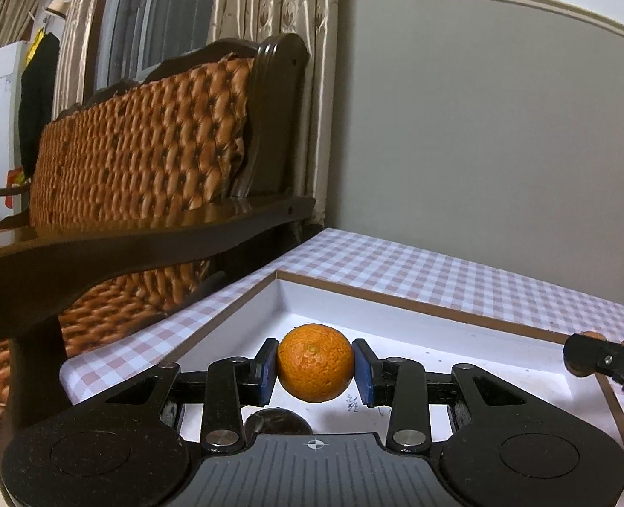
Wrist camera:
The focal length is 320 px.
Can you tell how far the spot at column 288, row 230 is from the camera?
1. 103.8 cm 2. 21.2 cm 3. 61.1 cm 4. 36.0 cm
3
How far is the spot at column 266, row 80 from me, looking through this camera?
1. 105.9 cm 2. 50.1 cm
2
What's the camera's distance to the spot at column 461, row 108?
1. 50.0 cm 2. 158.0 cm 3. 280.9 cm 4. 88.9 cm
1
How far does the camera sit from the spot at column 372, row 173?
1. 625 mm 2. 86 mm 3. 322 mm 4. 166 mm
1
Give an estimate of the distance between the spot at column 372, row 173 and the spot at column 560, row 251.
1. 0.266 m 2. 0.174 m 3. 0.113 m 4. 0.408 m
4
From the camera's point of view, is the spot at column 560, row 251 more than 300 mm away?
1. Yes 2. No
1
